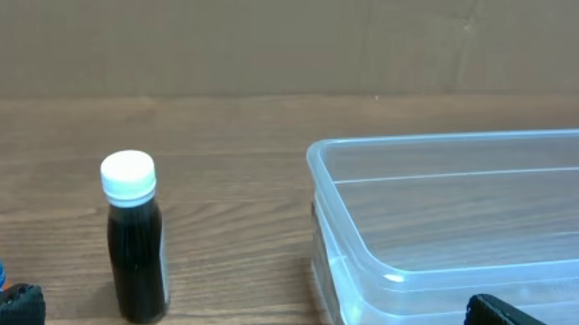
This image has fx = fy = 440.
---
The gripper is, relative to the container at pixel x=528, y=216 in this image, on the left.
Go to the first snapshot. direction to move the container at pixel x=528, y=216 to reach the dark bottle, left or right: left
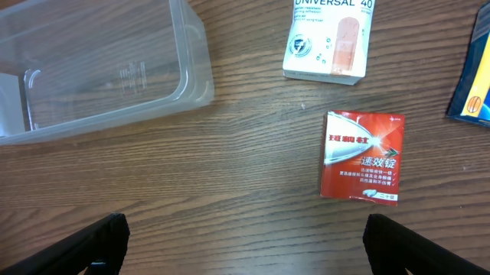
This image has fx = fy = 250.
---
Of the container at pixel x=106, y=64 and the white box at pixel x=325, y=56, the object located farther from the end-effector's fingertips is the container.
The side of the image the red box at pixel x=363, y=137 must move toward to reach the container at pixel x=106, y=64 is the left.
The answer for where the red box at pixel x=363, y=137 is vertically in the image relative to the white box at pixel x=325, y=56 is down.
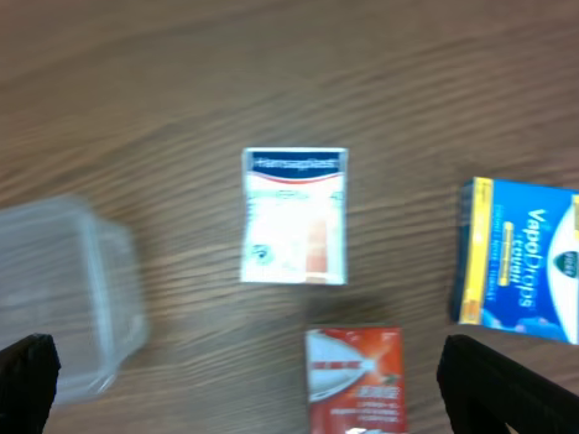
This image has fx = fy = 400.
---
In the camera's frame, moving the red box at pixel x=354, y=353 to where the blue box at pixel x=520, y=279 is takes 118 millimetres right, 56 millimetres up and 11 millimetres back.
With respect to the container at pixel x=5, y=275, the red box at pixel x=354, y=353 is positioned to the right in the frame.
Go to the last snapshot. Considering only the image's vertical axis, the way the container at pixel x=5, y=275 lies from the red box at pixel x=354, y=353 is up.
